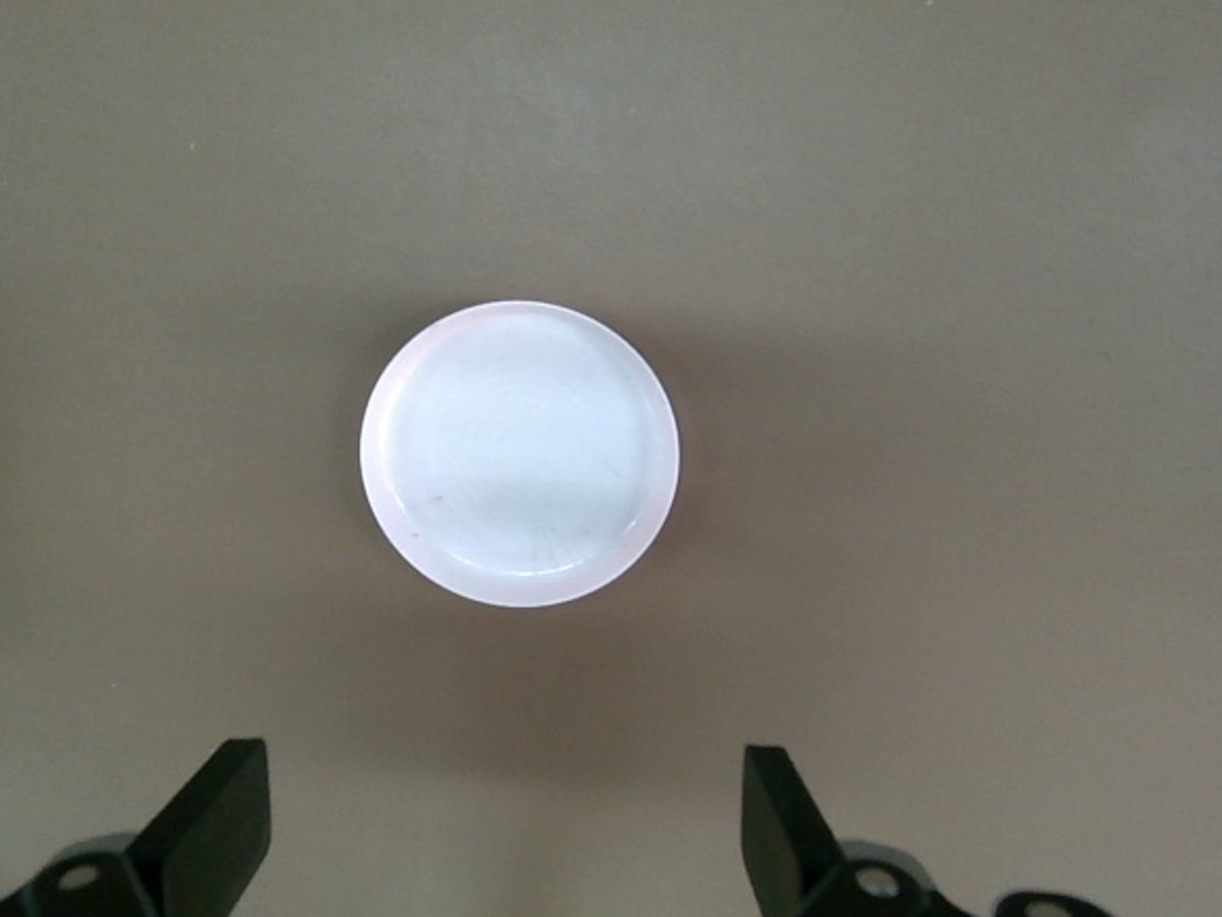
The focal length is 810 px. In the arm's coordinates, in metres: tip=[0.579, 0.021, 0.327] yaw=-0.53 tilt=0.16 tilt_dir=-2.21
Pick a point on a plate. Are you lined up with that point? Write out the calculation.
Plate: pixel (522, 455)
Where the gripper would land: (551, 421)
Offset right in the image: about -0.018 m
Offset up in the image: about -0.021 m
Image right, in the arm's axes = (cos(yaw), sin(yaw)) = (cos(-0.53), sin(-0.53)) = (0.863, -0.506)
Image up, in the arm's axes = (-sin(yaw), cos(yaw)) = (0.506, 0.863)
Move = offset right * image right + offset up * image up = -0.018 * (0.863, -0.506) + (-0.021) * (0.506, 0.863) = (-0.026, -0.009) m
Target = tip + move = (0.579, 0.021) + (-0.026, -0.009) = (0.553, 0.012) m
Distance to move = sqrt((-0.026)^2 + (-0.009)^2) = 0.028 m
Lined up (within 0.02 m)? 0.028 >= 0.02, so no
